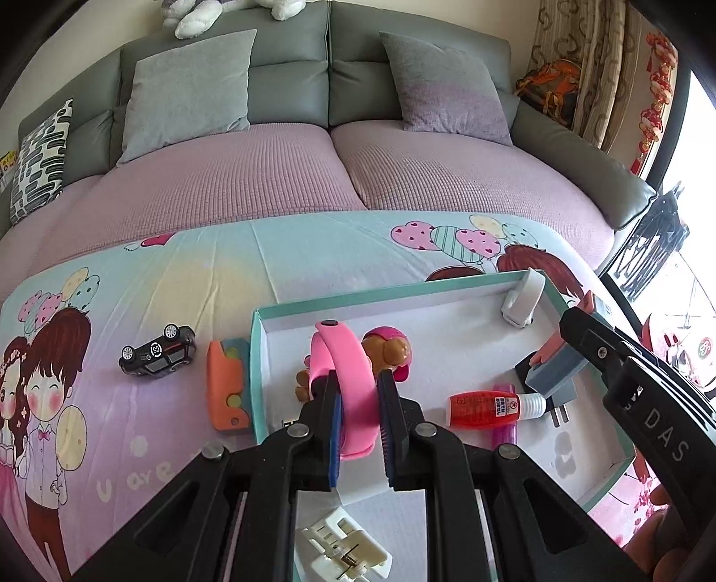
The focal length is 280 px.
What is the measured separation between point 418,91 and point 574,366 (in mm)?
789

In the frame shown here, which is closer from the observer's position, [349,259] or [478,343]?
[478,343]

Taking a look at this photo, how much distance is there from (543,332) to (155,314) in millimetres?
387

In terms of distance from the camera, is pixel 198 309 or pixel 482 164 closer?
pixel 198 309

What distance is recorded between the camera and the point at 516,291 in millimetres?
250

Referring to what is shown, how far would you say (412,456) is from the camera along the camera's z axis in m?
0.069

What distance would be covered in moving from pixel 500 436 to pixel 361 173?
481 mm

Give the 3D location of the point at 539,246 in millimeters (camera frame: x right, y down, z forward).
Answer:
(264, -91, 328)

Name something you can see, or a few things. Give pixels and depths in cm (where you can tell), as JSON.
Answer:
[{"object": "teal-rimmed white tray", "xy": [403, 298], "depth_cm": 22.9}, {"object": "upturned black toy car", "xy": [157, 352], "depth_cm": 16.8}, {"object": "white clip", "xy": [343, 553]}, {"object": "white wristband", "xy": [522, 300], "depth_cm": 21.6}, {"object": "red bottle", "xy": [488, 408], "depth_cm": 16.2}, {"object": "black plug", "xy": [564, 395], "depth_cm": 16.6}]

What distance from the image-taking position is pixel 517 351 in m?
0.221

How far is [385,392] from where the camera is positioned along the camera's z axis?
0.096 meters

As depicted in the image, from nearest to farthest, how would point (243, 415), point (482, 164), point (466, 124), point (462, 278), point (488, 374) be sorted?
point (243, 415) → point (488, 374) → point (462, 278) → point (482, 164) → point (466, 124)

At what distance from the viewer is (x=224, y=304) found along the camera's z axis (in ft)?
0.755

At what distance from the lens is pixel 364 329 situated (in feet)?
0.737

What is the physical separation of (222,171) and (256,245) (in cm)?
25.6

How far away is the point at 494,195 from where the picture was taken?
43.7 cm

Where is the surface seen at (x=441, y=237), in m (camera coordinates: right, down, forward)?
(0.103, -0.087, 0.315)

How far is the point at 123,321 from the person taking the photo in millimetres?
204
